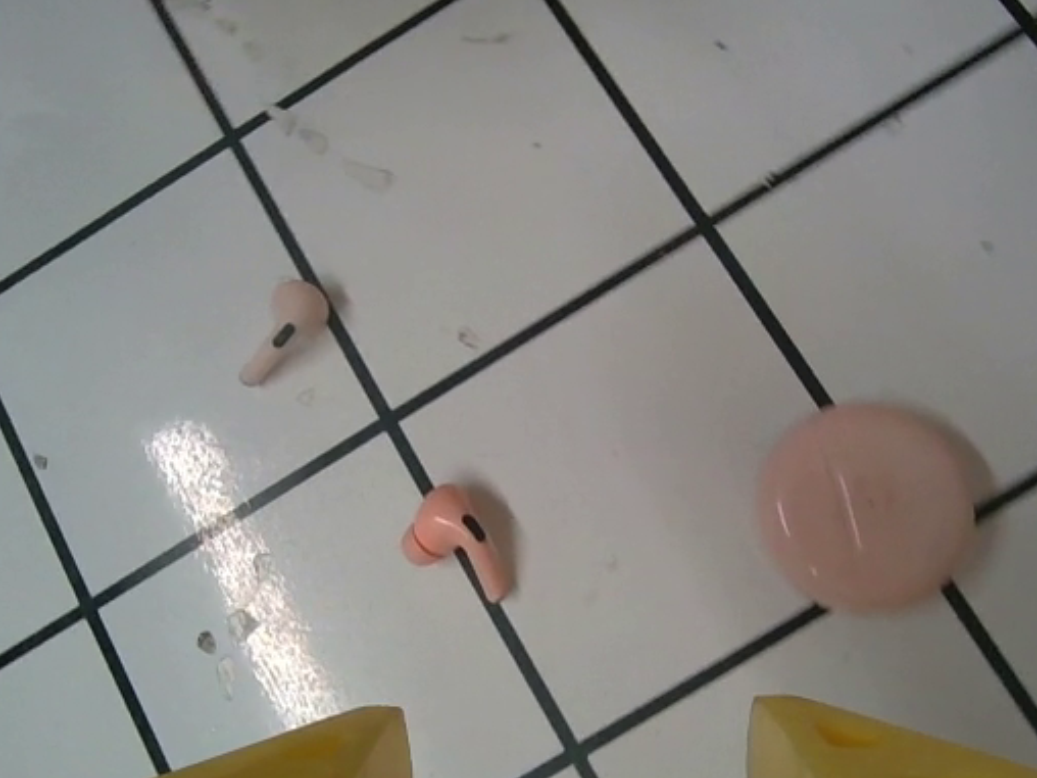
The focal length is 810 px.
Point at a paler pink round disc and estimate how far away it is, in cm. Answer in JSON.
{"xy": [864, 505], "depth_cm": 18.2}
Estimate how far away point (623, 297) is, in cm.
21.6
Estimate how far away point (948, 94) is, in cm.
21.1
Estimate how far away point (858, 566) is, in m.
0.18
